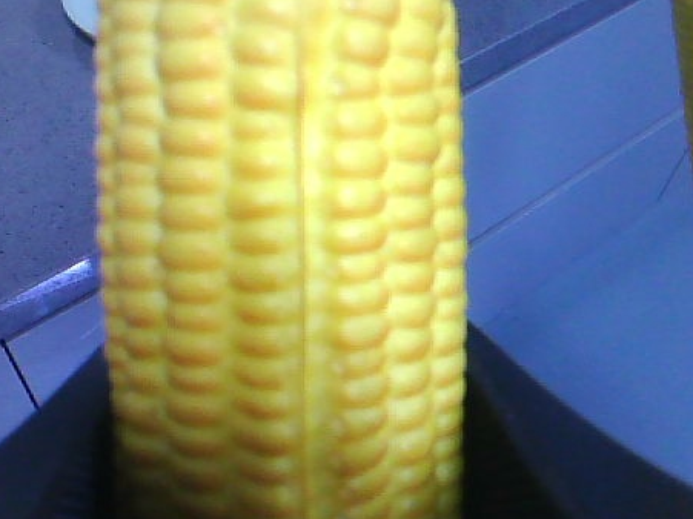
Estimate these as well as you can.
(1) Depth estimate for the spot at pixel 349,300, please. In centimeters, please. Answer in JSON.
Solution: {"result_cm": 8.8}
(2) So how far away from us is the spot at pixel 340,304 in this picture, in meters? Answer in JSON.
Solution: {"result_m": 0.088}
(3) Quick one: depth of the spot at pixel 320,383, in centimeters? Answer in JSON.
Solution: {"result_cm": 8.8}
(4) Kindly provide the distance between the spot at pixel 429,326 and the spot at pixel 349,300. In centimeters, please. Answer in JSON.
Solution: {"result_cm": 1.3}
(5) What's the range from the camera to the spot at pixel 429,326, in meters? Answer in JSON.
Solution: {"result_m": 0.096}
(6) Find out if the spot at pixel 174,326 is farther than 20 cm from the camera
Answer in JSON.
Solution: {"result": false}
